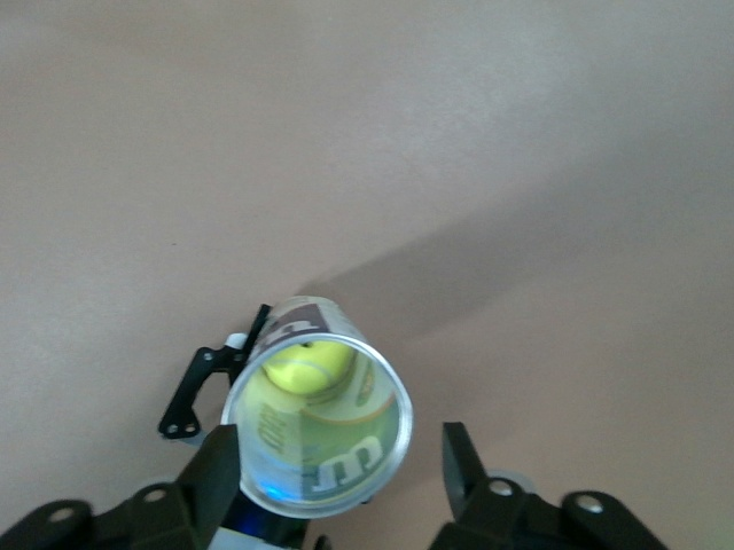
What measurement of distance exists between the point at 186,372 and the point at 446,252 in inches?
9.27

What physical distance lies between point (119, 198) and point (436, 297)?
0.900 ft

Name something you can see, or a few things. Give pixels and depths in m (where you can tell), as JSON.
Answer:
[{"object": "clear tube", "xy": [396, 395]}, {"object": "tennis ball", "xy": [307, 367], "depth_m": 0.310}]

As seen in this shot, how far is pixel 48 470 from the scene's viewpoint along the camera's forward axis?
1.216 feet

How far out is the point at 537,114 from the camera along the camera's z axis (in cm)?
38.3

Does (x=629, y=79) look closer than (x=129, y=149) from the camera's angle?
No

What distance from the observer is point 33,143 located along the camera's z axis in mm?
343

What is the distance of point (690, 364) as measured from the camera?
1.396 ft

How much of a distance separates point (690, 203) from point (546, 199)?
142 millimetres

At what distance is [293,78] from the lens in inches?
14.11

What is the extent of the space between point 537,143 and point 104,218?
368 mm

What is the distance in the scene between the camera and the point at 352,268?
0.381 meters

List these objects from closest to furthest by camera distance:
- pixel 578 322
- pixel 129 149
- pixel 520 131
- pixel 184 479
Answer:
pixel 184 479 < pixel 129 149 < pixel 520 131 < pixel 578 322

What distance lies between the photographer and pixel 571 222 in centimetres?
39.7

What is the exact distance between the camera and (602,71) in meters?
0.386

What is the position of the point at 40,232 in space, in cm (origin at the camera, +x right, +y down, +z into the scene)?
(-26.2, -3.6, 35.0)

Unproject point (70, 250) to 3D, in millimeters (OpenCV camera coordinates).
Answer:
(-241, -21, 354)

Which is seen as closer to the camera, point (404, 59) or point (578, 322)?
point (404, 59)
